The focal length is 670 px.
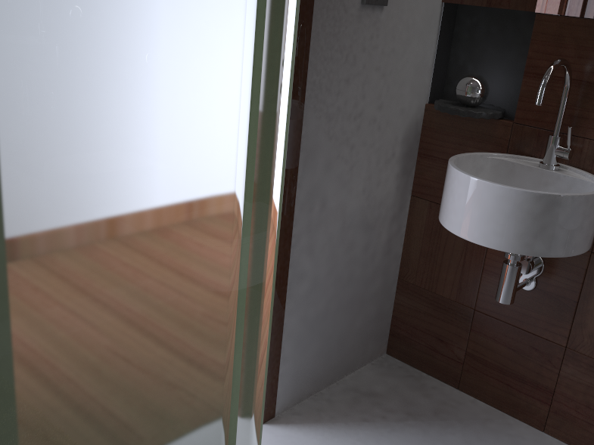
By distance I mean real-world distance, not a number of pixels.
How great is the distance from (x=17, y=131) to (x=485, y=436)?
6.50ft

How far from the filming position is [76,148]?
480 mm

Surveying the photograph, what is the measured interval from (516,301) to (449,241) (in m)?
0.30

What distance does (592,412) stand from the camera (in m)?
2.03

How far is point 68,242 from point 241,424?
1.06 feet

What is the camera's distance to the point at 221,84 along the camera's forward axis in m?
0.56

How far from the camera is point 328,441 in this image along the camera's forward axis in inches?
79.4

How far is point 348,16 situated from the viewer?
1808 mm

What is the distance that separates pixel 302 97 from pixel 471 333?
104cm

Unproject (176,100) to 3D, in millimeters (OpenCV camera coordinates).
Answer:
(-95, -97, 533)

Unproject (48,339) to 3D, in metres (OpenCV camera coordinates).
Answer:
(-0.19, 0.09, 0.51)

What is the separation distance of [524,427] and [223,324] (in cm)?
182

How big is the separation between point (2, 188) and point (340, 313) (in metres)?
1.83

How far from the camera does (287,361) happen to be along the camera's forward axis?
81.6 inches

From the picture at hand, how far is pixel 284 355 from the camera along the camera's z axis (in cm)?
205

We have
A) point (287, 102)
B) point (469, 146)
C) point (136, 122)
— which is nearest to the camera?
point (136, 122)

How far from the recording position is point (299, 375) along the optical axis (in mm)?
2142

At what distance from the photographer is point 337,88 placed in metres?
1.86

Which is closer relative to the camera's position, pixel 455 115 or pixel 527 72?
pixel 527 72

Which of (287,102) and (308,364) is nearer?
(287,102)

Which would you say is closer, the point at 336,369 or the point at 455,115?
the point at 455,115

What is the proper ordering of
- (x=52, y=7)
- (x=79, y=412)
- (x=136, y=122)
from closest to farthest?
(x=52, y=7), (x=136, y=122), (x=79, y=412)

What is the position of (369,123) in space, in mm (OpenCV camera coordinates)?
(219, -298, 2024)
